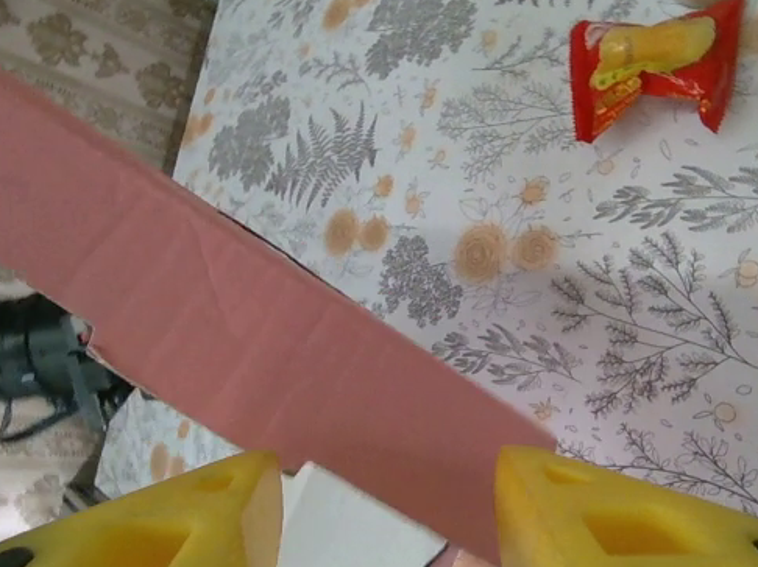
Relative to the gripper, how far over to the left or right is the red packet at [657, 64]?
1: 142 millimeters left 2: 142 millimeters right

2

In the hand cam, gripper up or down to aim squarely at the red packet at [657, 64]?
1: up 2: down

1

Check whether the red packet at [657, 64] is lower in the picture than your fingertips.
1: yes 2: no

2

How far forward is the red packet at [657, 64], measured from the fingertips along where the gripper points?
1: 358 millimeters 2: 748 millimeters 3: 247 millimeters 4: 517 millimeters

3

